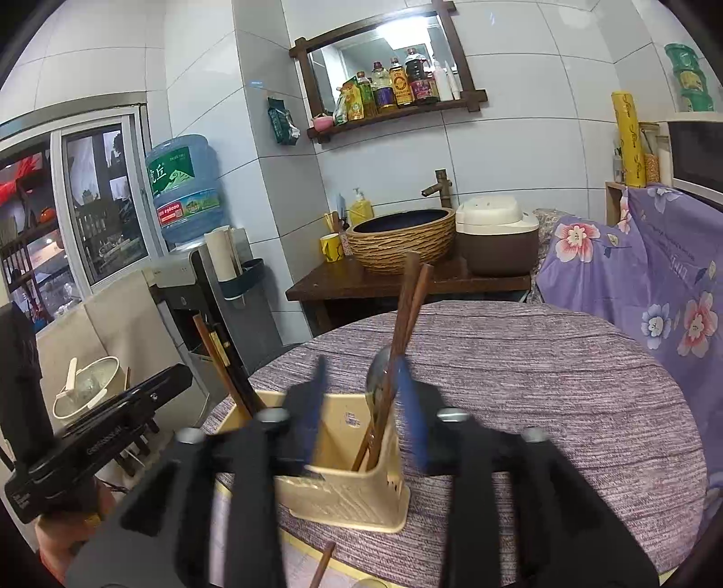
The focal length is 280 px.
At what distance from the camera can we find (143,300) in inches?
33.59

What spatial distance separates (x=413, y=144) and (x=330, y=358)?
91.8 cm

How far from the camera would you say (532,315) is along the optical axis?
46.7cm

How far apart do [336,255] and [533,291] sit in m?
0.780

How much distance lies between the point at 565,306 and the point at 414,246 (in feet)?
1.491

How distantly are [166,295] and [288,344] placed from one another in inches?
22.19

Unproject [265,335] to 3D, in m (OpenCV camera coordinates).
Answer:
(-0.395, 0.178, 1.076)

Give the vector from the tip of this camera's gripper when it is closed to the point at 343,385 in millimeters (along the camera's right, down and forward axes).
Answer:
(-32, 117, 311)

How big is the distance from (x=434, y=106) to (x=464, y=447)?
43.06 inches

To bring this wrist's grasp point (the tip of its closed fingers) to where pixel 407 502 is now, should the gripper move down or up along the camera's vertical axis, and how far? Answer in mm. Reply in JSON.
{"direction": "down", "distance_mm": 185}

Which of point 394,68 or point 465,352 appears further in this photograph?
point 394,68

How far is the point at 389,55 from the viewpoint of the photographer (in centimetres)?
85.4

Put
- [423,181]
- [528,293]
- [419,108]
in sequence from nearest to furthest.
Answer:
1. [528,293]
2. [419,108]
3. [423,181]

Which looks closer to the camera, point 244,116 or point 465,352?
point 465,352

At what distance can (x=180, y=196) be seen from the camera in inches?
29.67

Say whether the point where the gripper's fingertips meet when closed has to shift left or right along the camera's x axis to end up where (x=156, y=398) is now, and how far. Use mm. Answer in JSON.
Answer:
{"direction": "left", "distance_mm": 130}

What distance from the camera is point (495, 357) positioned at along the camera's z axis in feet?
1.333

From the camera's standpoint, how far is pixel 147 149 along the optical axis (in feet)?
2.653

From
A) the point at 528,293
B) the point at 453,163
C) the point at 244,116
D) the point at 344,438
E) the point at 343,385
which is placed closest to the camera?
the point at 344,438

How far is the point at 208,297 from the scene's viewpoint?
0.822 metres

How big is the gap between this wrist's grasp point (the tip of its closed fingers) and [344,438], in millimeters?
138

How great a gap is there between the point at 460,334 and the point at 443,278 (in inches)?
11.09

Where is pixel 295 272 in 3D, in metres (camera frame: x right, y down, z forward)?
(-0.252, -0.075, 1.024)

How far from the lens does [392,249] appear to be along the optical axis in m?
0.790

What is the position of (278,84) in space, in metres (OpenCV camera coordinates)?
(-0.353, -0.866, 0.886)

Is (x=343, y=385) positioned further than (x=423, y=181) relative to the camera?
No

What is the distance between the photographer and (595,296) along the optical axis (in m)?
0.529
